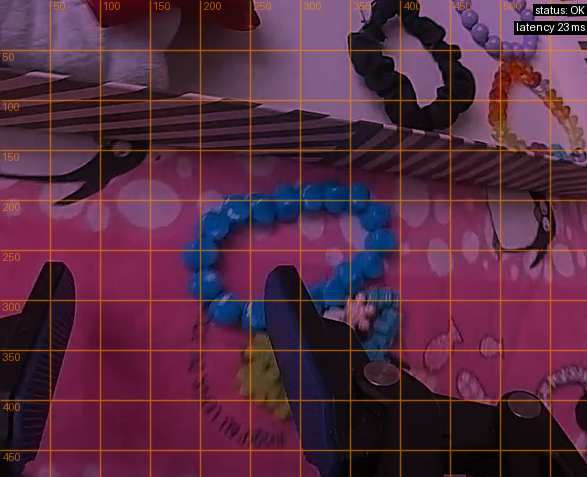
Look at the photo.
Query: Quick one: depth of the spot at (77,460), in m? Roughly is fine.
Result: 0.12 m.
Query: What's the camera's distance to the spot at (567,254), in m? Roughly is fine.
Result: 0.23 m.
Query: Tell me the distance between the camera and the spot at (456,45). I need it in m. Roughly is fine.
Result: 0.23 m.
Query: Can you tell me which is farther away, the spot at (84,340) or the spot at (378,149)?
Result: The spot at (378,149).
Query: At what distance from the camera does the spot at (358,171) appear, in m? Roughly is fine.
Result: 0.18 m.
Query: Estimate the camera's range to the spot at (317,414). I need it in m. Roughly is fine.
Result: 0.08 m.
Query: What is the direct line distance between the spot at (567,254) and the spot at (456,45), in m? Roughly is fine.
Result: 0.12 m.
